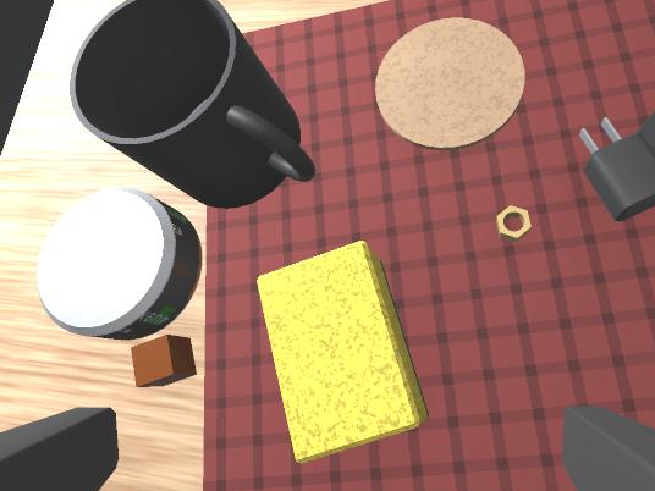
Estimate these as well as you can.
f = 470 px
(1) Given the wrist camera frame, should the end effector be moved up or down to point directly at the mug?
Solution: up
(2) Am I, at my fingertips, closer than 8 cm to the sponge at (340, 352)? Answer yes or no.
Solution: no
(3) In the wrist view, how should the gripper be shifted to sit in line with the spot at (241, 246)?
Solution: left by 7.7 cm, then up by 2.2 cm
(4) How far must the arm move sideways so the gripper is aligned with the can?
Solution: left by 13.4 cm
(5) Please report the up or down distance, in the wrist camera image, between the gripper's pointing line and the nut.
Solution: up by 4.2 cm
